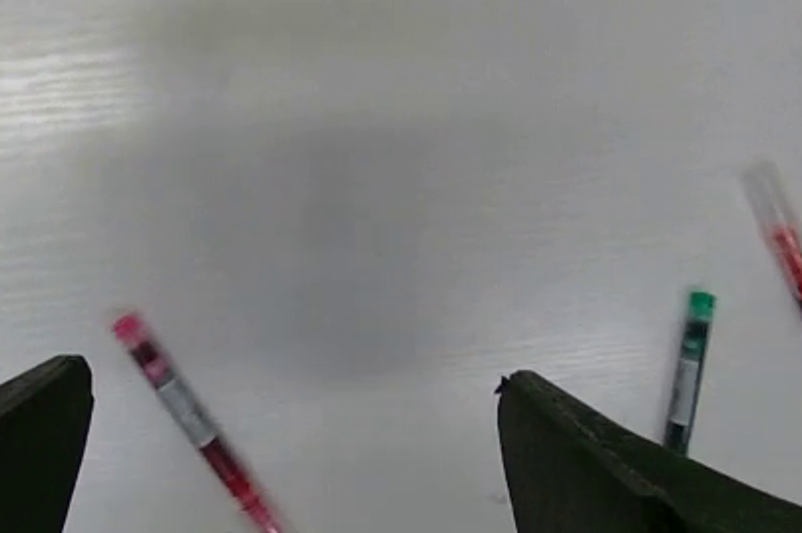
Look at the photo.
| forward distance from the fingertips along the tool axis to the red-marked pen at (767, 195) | 6.3 in |
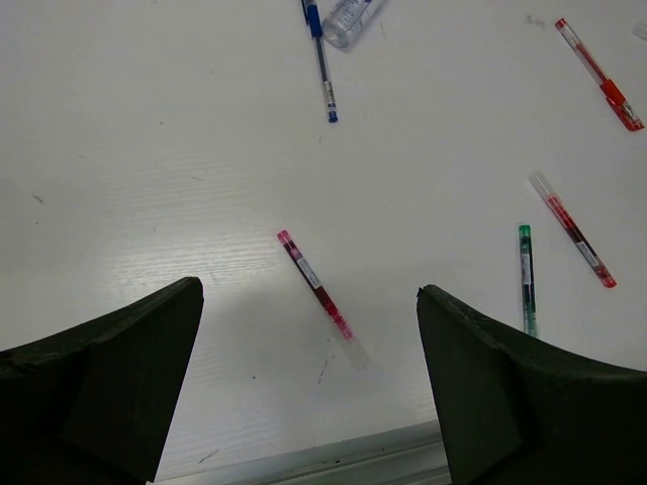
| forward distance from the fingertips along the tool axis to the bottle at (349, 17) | 13.2 in |
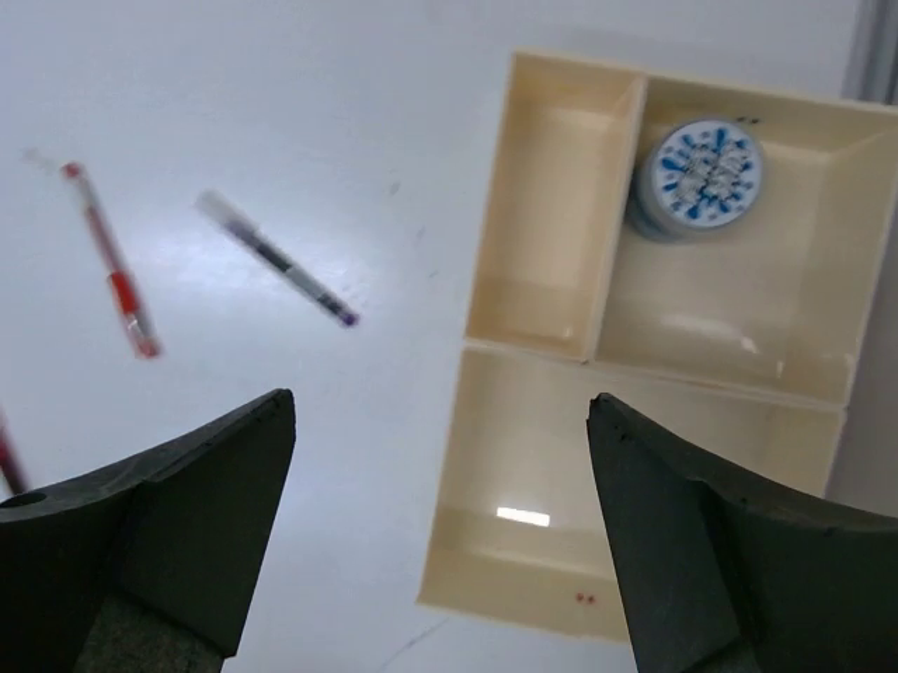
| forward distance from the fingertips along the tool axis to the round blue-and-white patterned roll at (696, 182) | 7.0 in |
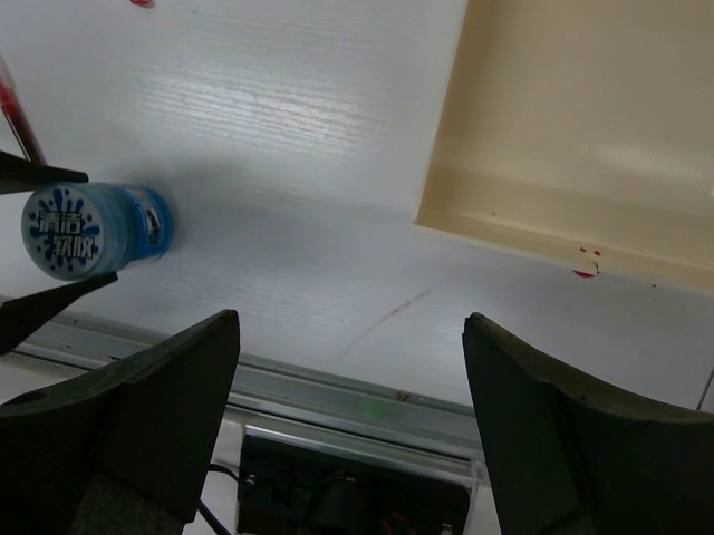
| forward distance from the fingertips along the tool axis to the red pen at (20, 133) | 8.8 in |
